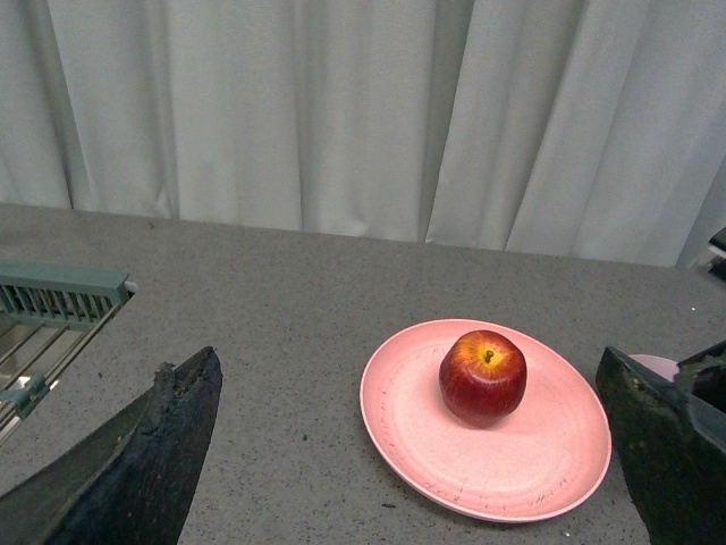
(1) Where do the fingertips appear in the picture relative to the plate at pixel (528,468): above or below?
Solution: Above.
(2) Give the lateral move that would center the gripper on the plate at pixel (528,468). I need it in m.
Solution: Right by 0.14 m.
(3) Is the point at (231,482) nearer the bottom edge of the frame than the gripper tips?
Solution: Yes.
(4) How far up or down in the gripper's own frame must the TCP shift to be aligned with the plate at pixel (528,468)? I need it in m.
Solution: Down by 0.27 m.
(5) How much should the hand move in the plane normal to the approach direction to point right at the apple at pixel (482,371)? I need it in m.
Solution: Right by 0.09 m, down by 0.20 m.
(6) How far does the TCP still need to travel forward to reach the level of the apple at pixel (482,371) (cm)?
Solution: 22 cm.
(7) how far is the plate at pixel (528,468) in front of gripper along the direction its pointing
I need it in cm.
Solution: 18 cm.
